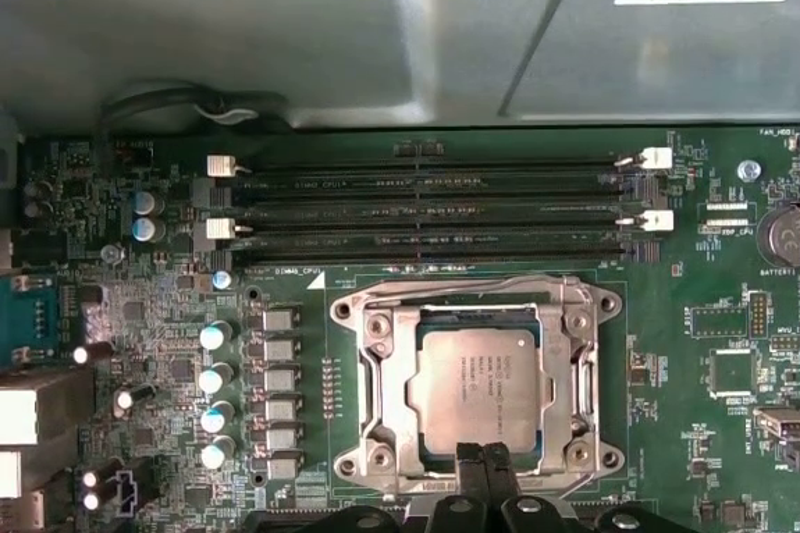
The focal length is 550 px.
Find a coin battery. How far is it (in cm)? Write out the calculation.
Location: (796, 237)
Edges: (793, 208), (793, 267)
Span in pixels = 267 - 208 = 59 px
Physical span ≈ 2.1 cm
Distance from the camera = focal length × physical span / span in pixels = 550 × 2.1 / 59 = 19.6 cm
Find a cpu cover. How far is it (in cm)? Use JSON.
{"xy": [393, 388], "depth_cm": 18.9}
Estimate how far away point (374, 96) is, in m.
0.17
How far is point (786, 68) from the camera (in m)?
0.14
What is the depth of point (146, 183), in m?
0.20
